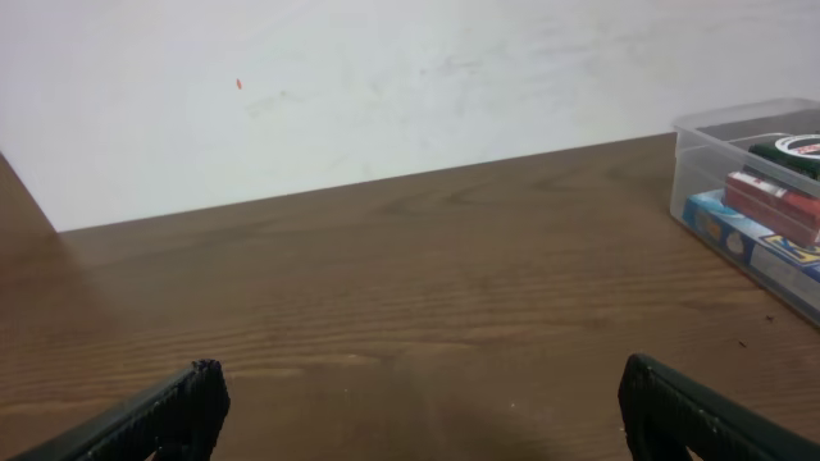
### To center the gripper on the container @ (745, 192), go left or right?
The container @ (745, 192)? right.

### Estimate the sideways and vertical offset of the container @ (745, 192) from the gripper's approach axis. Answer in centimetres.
It's 28.5cm right and 5.4cm down in the gripper's frame.

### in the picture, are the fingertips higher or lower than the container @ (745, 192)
The fingertips are lower in the picture.

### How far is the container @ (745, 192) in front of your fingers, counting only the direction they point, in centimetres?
26.1cm.

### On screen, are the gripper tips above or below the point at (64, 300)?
In the photo, the gripper tips are below the point at (64, 300).

